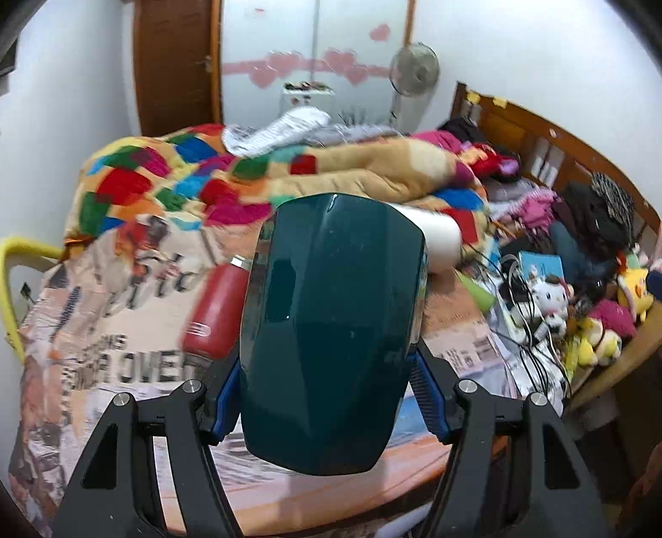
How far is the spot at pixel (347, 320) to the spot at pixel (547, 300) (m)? 0.720 m
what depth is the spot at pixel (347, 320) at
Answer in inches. 2.8 in
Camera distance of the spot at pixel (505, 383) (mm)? 253 mm
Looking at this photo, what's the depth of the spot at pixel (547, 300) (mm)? 509 mm
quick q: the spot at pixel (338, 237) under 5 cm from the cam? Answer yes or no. no
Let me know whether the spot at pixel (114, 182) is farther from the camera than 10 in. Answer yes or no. yes
